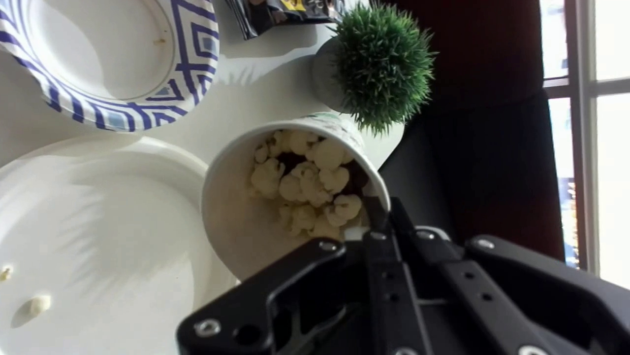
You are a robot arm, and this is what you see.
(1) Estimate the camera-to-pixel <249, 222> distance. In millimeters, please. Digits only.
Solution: 201
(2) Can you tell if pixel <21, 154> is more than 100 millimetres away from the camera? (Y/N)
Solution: Y.
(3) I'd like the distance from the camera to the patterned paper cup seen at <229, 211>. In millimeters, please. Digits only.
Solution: 190
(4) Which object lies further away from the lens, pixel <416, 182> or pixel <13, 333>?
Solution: pixel <416, 182>
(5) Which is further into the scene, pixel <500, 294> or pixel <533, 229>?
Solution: pixel <533, 229>
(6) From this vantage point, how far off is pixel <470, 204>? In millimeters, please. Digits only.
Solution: 1306
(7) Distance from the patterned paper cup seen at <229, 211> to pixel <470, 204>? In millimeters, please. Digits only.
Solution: 1268
